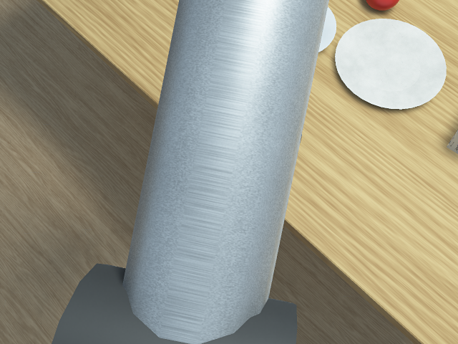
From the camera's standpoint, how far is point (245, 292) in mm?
248

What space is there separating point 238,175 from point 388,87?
76.8 cm

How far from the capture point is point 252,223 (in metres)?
0.245

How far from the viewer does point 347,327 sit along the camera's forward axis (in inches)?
53.04

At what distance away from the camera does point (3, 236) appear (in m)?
1.446

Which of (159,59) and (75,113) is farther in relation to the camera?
(75,113)

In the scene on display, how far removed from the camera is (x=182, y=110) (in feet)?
0.805

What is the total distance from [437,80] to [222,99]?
2.640 feet

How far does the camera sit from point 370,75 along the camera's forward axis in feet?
3.078

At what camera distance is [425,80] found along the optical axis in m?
0.928

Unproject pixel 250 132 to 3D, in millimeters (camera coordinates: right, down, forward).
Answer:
(11, -20, 240)

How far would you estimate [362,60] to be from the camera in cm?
95.3

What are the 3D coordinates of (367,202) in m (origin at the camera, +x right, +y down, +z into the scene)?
(0.237, 0.052, 0.834)

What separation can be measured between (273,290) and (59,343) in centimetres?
119.5

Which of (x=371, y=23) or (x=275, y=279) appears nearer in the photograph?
(x=371, y=23)

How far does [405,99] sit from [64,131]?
110.5cm

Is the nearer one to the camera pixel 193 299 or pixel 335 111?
pixel 193 299
